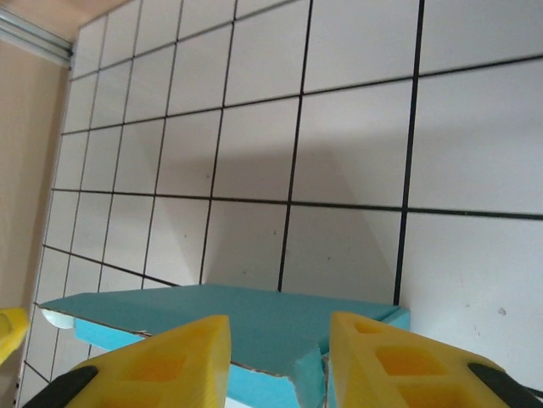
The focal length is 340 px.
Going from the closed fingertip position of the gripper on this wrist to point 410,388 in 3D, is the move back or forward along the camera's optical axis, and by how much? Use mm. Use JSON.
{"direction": "back", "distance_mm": 36}

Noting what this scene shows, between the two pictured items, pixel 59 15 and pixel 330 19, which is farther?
pixel 59 15

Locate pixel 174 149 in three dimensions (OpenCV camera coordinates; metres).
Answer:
(-0.118, -0.071, 0.407)

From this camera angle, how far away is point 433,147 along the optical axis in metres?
0.24

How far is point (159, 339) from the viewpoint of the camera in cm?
7.5

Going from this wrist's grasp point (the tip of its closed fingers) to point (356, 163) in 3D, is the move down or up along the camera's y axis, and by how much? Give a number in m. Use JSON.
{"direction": "up", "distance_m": 0.070}

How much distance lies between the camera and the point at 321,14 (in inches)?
12.03

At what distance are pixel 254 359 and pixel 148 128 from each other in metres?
0.39

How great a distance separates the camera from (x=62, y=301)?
0.23 meters

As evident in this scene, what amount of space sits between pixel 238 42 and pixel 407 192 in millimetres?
247

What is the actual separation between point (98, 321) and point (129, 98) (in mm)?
380

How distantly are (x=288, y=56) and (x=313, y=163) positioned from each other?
0.11m

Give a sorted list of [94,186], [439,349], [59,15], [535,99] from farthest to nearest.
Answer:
[59,15] → [94,186] → [535,99] → [439,349]

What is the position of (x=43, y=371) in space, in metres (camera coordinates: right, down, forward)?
(-0.365, 0.263, 0.532)

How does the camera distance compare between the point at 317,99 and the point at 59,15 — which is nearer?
the point at 317,99

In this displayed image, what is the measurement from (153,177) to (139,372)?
0.38 metres

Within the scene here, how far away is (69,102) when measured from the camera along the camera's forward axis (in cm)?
60.1

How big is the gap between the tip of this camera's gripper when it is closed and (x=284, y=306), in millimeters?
142

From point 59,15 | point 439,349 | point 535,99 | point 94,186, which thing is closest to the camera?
point 439,349

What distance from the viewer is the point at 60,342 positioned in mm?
513

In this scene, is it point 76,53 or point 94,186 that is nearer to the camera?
point 94,186

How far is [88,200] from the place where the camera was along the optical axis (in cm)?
51.4

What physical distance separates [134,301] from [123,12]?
49.4cm

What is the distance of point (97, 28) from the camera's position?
0.57 meters

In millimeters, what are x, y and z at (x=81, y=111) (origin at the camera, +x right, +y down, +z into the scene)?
(-323, -163, 567)

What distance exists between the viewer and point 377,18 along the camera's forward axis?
0.895 ft

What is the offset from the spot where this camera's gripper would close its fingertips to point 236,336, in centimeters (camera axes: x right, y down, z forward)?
(-1.9, 2.6, 6.4)
